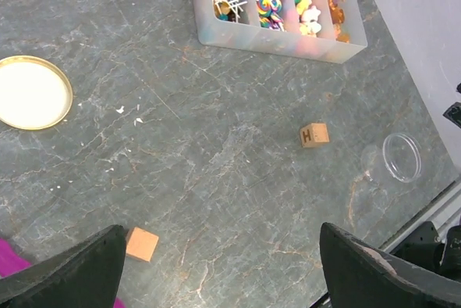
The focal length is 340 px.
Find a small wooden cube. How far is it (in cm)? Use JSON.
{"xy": [315, 138], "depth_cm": 50.8}
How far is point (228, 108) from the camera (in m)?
0.48
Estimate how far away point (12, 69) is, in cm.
36.5
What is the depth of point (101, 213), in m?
0.38
